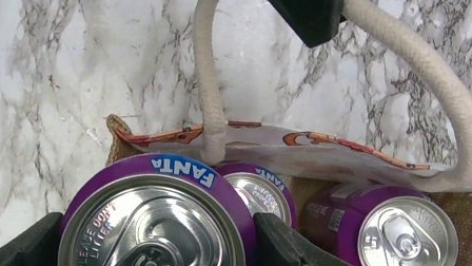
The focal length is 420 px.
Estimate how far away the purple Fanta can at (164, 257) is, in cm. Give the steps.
Actual span ≈ 5.7 cm
Endpoints: (58, 257), (254, 257)
Apparent span = 254 - 58 = 196 px
Distance = focal length · actual span / apparent span = 420 · 5.7 / 196 = 12.2 cm
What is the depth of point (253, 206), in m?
0.230
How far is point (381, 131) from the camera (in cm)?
33.9
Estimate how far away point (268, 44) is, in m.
0.347
